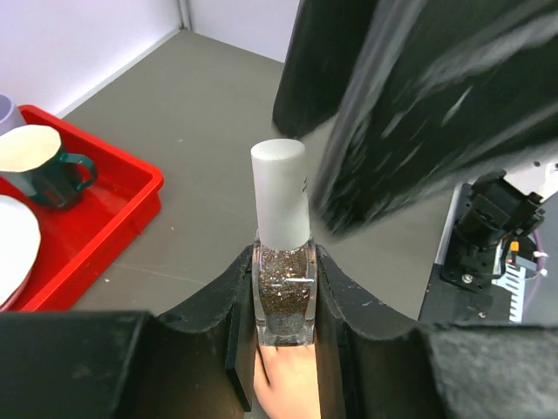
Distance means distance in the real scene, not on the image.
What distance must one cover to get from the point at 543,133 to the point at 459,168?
0.02 m

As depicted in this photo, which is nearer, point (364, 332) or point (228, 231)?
point (364, 332)

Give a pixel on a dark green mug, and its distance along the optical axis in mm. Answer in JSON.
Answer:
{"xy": [48, 166], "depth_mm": 436}

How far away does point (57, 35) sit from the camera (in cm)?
59.8

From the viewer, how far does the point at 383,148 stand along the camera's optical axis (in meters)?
0.07

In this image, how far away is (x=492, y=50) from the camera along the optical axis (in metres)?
0.06

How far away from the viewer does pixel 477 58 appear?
5.8cm

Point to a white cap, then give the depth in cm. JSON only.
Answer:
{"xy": [279, 192], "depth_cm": 9.4}

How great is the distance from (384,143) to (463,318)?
1.578 ft

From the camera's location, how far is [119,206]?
533 mm

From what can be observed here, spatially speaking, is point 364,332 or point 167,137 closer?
point 364,332

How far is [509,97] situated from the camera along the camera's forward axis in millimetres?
63

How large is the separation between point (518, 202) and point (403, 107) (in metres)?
0.44

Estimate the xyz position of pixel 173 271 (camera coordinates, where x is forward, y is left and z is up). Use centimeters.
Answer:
(48.0, 15.6, -8.7)

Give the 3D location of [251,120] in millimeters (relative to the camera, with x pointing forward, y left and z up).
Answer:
(666, 63, 174)

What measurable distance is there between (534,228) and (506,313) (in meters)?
0.13

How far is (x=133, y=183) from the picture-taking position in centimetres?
52.1

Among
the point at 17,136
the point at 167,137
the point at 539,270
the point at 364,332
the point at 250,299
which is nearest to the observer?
the point at 364,332

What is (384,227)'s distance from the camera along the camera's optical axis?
544 millimetres
